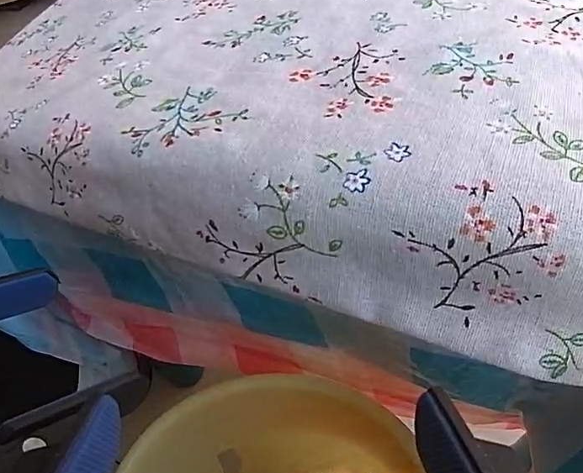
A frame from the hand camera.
(1) Range to point (292,388) (centimetres)? Roughly is fine. Say it as you would aloud.
Solution: Thirty-two centimetres.
(2) Range to point (562,18) (centimetres)? Roughly is fine. Say it as you would aloud.
Solution: Twenty-one centimetres.
(3) Range to point (204,49) (centimetres)? Roughly is fine. Say it as you would aloud.
Solution: Twenty-six centimetres.
(4) Range to point (135,47) (centimetres)? Roughly is fine. Say it as you would aloud.
Solution: Twenty-eight centimetres.
(5) Range to point (310,15) (centimetres)? Roughly is fine. Say it as you would aloud.
Solution: Twenty-six centimetres.
(6) Range to point (444,299) (centimetres)? Roughly is fine. Say it as you would aloud.
Solution: Seventeen centimetres.
